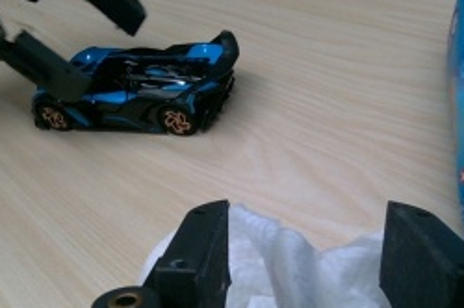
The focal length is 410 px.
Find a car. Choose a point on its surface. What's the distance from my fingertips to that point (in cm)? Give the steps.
Where the fingertips would meet: pixel (298, 225), depth ≈ 11.2 cm
Car: pixel (158, 89), depth ≈ 24.0 cm
Forward = object depth − fingertip depth = 24.0 − 11.2 = 12.8 cm
Right of the fingertips ≈ -7.3 cm
Down from the fingertips ≈ -7.3 cm
Distance = √(forward² + right² + down²) = √(12.8² + (-7.3)² + (-7.3)²) = 16.4 cm
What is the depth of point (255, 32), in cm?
32.5
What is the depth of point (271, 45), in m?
0.308
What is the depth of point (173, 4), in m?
0.385
